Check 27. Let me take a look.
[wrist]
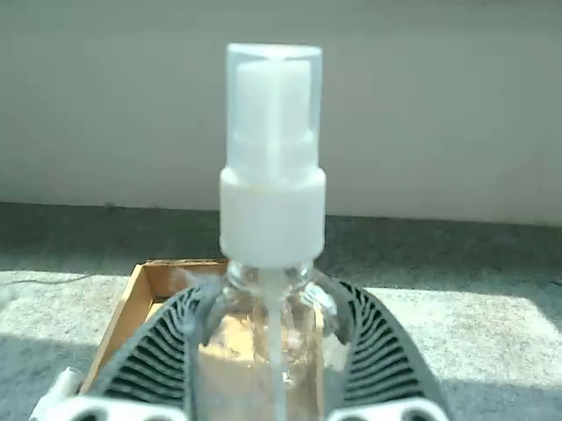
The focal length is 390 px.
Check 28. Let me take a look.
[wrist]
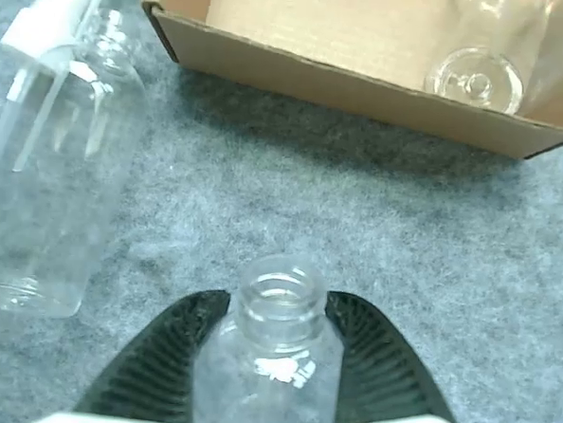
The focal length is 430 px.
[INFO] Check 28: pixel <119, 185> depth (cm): 17.5
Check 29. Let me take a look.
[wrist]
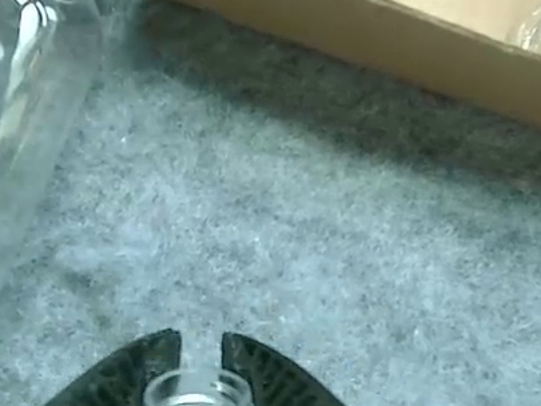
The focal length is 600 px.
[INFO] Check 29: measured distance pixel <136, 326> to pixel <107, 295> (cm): 1.1
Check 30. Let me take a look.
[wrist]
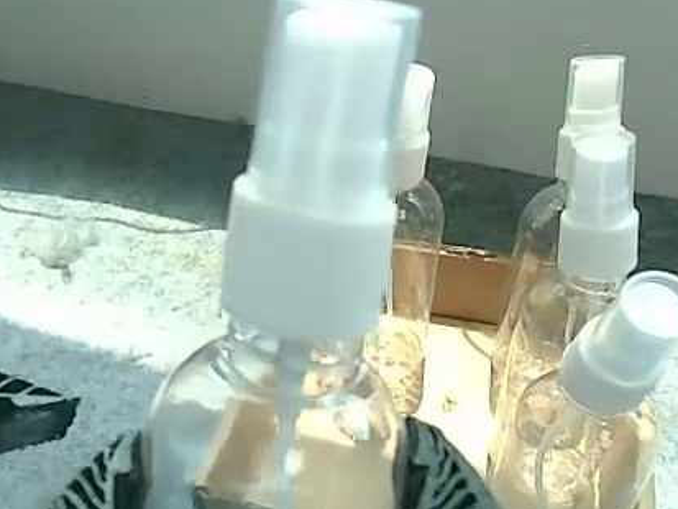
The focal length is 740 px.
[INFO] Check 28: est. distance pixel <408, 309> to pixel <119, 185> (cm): 12.5
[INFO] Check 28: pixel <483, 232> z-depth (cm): 16.8
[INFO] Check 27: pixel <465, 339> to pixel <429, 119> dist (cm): 21.2
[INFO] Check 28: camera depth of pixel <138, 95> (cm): 18.0
